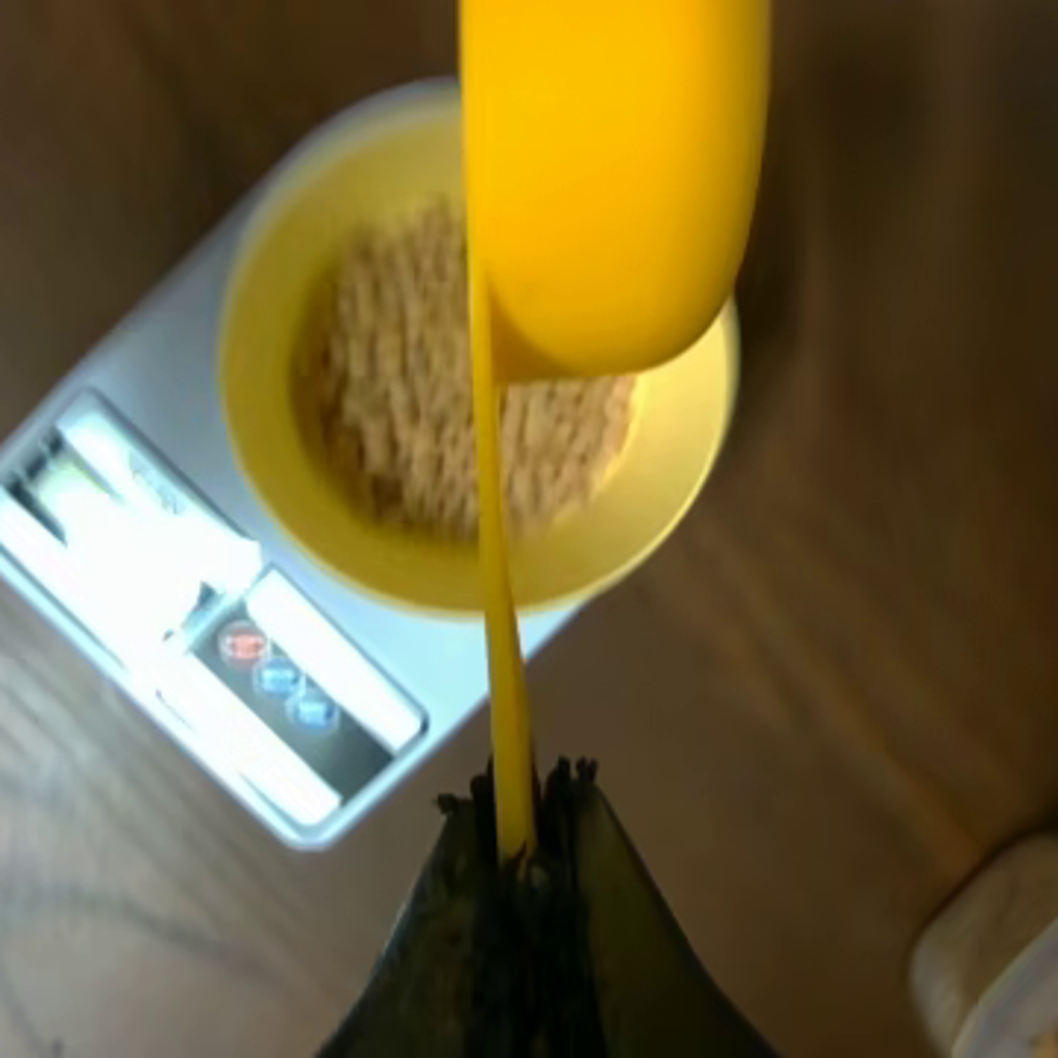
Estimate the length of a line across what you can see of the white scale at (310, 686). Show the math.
Actual size ≈ 15.3 cm
Edges: (94, 348), (464, 718)
Apparent size = √((464 - 94)² + (718 - 348)²) = 523 px
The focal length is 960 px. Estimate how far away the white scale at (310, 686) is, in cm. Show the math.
Distance = focal length × actual size / apparent size = 960 × 15.3 / 523 = 28.1 cm
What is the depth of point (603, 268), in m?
0.11
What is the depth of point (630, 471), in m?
0.26
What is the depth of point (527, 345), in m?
0.12
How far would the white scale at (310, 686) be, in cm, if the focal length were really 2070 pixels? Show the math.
Distance = focal length × actual size / apparent size = 2070 × 15.3 / 523 = 60.6 cm
